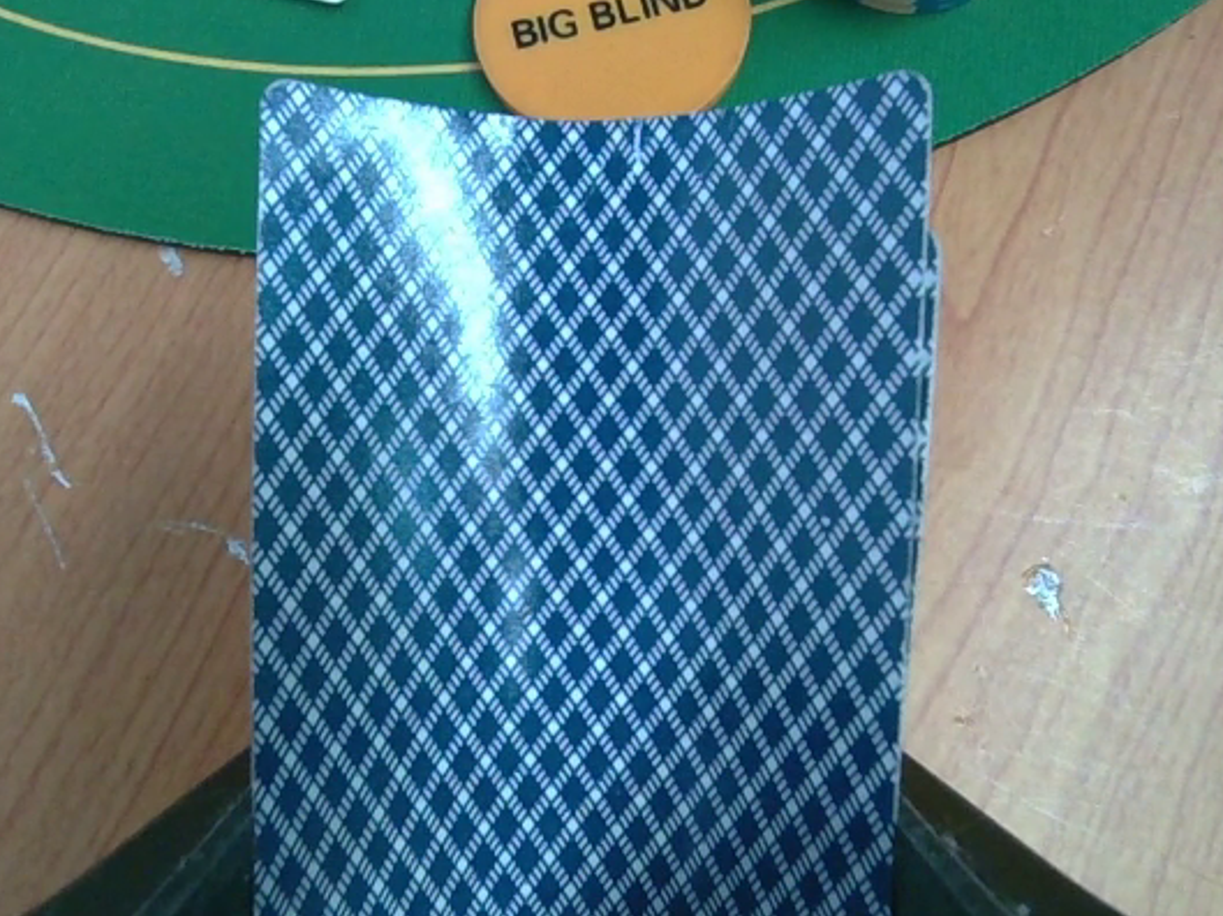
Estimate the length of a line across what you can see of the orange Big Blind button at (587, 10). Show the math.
Physical size ≈ 4.8 cm
Edges: (475, 10), (750, 10)
Size in the image = 750 - 475 = 275 px
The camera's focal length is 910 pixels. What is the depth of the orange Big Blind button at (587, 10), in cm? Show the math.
Depth = focal length * physical size / size in the image = 910 * 4.8 / 275 = 15.9 cm
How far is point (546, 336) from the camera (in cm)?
7.5
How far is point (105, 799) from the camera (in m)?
0.140
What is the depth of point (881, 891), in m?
0.073
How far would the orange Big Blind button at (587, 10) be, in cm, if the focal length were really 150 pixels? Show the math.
Depth = focal length * physical size / size in the image = 150 * 4.8 / 275 = 2.6 cm
